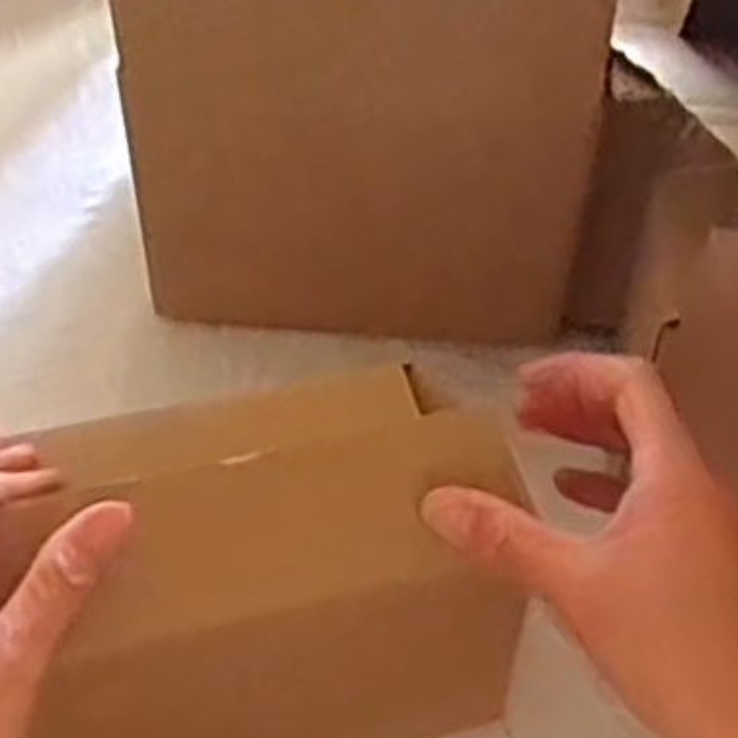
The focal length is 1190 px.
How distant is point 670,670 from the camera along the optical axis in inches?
15.02

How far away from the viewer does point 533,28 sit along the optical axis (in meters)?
0.53

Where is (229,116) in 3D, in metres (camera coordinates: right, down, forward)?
(-0.067, -0.121, 0.578)

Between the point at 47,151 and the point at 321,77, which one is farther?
the point at 47,151

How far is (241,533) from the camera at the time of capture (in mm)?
426

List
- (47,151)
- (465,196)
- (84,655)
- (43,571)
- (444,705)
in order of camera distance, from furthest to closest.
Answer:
(47,151), (465,196), (444,705), (84,655), (43,571)

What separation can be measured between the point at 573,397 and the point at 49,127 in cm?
48.4

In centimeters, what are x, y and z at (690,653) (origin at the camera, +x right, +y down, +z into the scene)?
(10.3, 9.1, 37.9)

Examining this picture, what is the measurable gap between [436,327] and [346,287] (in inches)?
2.14

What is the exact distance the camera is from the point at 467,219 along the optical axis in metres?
0.61

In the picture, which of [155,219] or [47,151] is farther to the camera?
[47,151]

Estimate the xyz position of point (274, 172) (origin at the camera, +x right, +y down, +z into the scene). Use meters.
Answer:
(-0.048, -0.098, 0.602)

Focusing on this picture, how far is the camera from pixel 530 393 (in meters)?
0.46

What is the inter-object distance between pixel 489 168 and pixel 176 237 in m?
0.17

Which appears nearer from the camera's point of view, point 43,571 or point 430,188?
point 43,571

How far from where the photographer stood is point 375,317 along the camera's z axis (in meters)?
0.66

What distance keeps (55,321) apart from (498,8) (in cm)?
30.9

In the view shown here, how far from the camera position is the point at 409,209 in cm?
61.4

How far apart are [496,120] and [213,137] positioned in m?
0.14

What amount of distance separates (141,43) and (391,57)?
4.50 inches

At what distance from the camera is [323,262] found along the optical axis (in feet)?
2.10

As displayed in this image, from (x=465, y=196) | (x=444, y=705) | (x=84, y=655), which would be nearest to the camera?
(x=84, y=655)

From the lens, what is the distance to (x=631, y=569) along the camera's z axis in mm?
385
